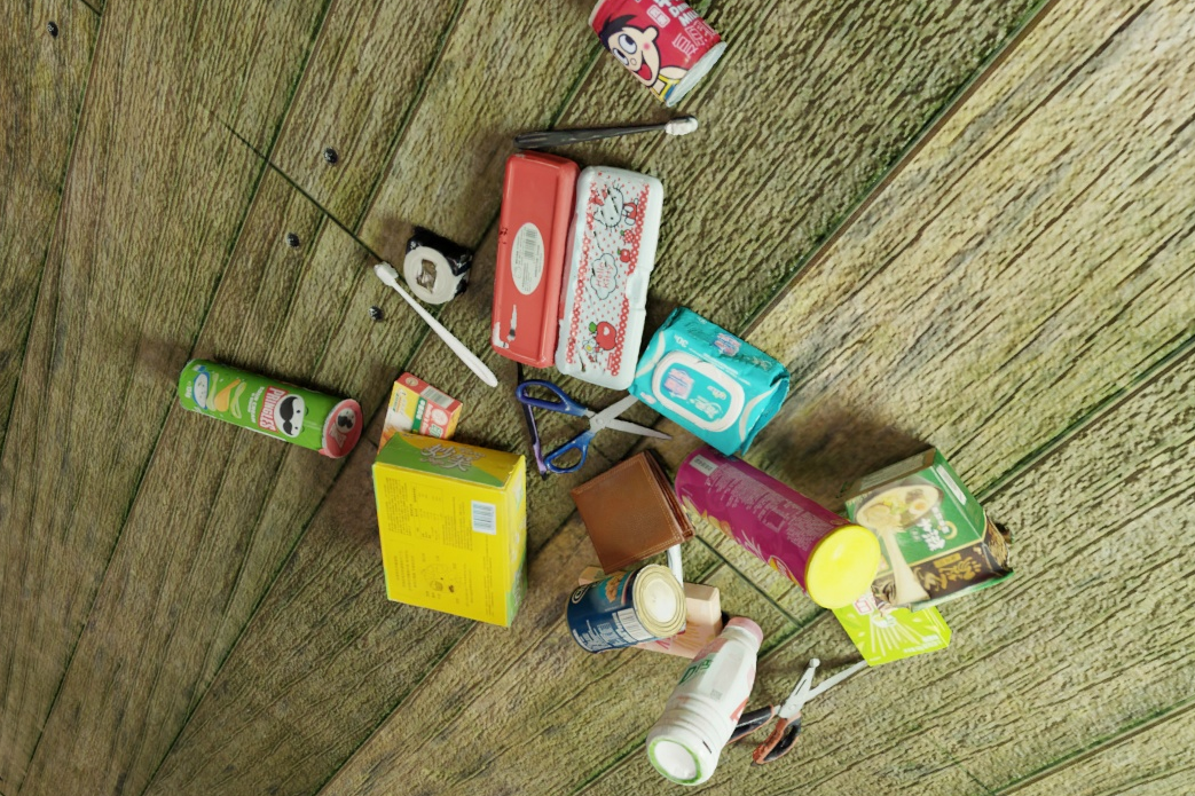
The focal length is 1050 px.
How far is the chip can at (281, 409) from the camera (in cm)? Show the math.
Edges: (178, 384), (361, 433)
True size across the line of sight: about 23.0 cm
Size in pixels = sqrt((361 - 178)^2 + (433 - 384)^2) = 189 px
Distance from the camera = focal length * true size / size in pixels = 1050 * 23.0 / 189 = 127.8 cm
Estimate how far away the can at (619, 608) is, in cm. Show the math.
Edges: (567, 622), (684, 593)
True size across the line of sight: about 12.5 cm
Size in pixels = sqrt((684 - 567)^2 + (622 - 593)^2) = 121 px
Distance from the camera = focal length * true size / size in pixels = 1050 * 12.5 / 121 = 108.5 cm
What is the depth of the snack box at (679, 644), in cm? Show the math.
Edges: (578, 581), (719, 604)
True size across the line of sight: about 15.7 cm
Size in pixels = sqrt((719 - 578)^2 + (604 - 581)^2) = 143 px
Distance from the camera = focal length * true size / size in pixels = 1050 * 15.7 / 143 = 115.3 cm
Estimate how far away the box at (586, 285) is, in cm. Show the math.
Edges: (597, 166), (562, 374)
True size across the line of sight: about 19.4 cm
Size in pixels = sqrt((597 - 562)^2 + (374 - 166)^2) = 211 px
Distance from the camera = focal length * true size / size in pixels = 1050 * 19.4 / 211 = 96.5 cm
